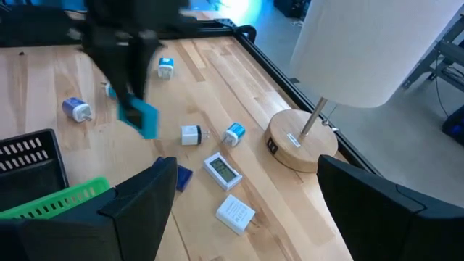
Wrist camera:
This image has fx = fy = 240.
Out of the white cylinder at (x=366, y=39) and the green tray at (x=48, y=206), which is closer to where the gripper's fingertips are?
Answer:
white cylinder
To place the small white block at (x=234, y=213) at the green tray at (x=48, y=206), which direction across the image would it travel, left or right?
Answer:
left
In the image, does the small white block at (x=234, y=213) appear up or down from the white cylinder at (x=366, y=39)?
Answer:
down
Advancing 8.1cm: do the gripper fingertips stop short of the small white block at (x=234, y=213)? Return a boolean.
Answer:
True
